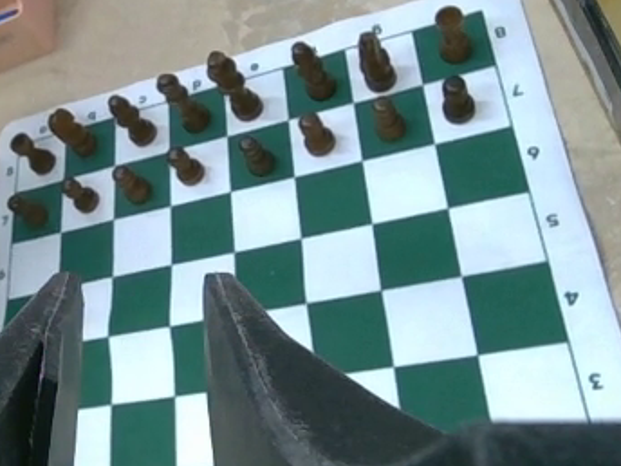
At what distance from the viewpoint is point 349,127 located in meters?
0.434

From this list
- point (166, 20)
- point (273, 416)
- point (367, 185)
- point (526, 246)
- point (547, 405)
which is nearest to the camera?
point (273, 416)

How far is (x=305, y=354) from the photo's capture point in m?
0.105

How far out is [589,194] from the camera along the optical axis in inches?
15.29

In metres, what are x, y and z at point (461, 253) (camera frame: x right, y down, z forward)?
(0.068, 0.009, 0.389)

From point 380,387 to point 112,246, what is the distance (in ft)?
0.566

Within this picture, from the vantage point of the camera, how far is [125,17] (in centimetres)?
51.9

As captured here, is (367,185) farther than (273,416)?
Yes

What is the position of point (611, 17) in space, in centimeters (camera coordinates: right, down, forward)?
(14.3, -10.6, 41.6)

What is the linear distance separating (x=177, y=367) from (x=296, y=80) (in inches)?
6.96

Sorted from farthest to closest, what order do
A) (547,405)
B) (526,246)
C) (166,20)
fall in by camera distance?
(166,20) → (526,246) → (547,405)

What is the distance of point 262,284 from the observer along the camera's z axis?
16.18 inches

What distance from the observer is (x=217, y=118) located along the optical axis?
1.514 feet

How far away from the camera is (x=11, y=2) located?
1.781 feet

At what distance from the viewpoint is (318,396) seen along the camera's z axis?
0.089 m

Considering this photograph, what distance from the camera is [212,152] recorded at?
1.485 feet

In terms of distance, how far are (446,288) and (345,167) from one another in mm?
85

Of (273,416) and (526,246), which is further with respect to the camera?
(526,246)

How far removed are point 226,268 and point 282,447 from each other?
353 mm

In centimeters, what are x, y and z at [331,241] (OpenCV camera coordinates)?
(0.8, 0.4, 41.0)

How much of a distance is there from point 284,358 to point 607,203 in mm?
314

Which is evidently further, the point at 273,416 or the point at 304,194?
the point at 304,194

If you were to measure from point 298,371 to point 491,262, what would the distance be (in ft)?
0.978
